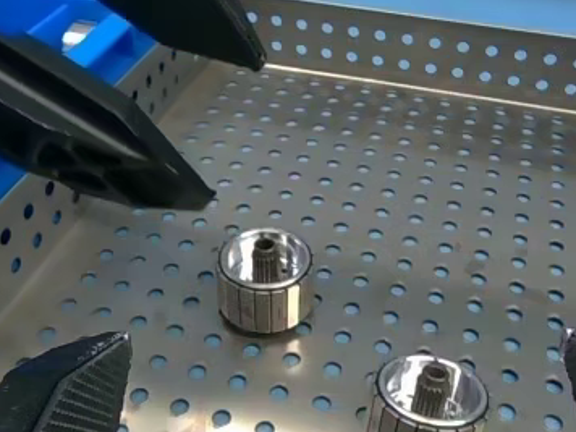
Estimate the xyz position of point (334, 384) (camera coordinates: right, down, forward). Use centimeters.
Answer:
(1.7, 6.4, 23.7)

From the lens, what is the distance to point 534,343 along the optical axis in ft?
0.841

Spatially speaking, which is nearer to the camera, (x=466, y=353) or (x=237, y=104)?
(x=466, y=353)

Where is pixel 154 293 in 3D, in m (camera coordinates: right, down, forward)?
(-0.057, 0.033, 0.270)

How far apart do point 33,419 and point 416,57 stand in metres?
0.376

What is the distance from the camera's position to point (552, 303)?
27.4cm

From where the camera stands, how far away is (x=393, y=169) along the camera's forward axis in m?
0.347

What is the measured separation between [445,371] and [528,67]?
0.823 feet

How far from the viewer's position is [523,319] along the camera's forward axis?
0.266 m

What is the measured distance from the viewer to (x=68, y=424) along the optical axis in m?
0.074

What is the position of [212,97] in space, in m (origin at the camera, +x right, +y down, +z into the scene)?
(-0.046, -0.071, 0.398)

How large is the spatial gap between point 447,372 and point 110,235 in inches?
6.59

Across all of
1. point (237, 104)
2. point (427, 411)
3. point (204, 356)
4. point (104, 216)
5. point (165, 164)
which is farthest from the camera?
point (237, 104)

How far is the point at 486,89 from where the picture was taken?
407 mm

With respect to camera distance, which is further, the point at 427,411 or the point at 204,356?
the point at 204,356

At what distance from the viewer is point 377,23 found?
1.323 feet

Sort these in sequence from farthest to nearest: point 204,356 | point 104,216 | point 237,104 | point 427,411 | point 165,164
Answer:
point 237,104 → point 104,216 → point 204,356 → point 427,411 → point 165,164

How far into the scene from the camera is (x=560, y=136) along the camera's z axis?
0.380 metres

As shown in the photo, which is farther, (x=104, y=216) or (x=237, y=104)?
(x=237, y=104)

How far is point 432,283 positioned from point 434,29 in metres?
0.184

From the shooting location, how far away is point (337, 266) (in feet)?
0.942

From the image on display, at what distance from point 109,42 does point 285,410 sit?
0.640 ft

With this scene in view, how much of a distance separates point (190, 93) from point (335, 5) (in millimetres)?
104
